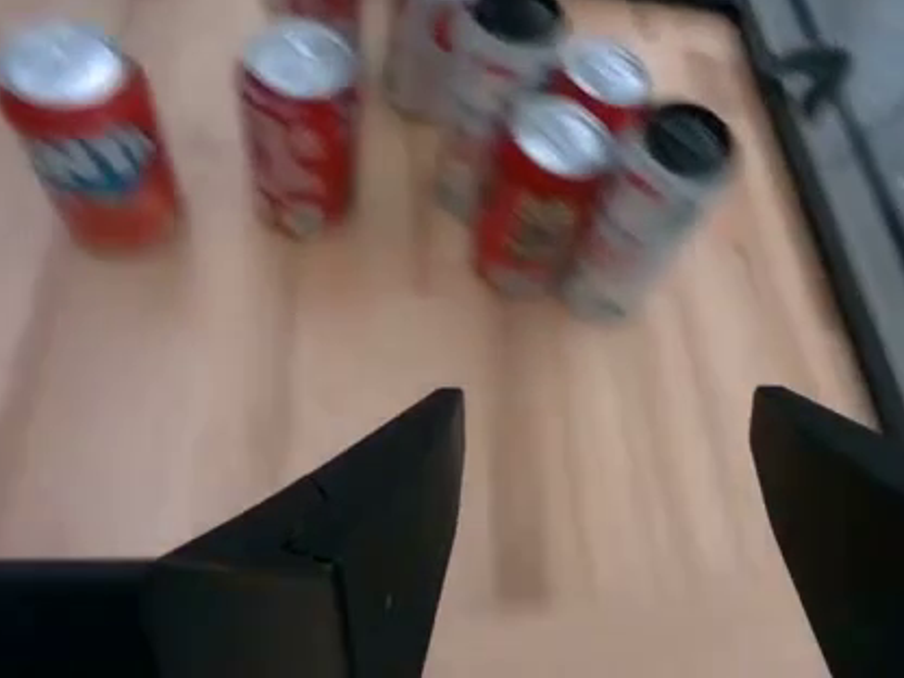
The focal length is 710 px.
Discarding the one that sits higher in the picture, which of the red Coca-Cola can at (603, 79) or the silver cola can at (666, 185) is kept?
the silver cola can
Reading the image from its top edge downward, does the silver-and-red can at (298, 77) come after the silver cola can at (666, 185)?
no
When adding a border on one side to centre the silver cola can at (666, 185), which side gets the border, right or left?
right
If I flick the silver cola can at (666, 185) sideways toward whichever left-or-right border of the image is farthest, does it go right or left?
left
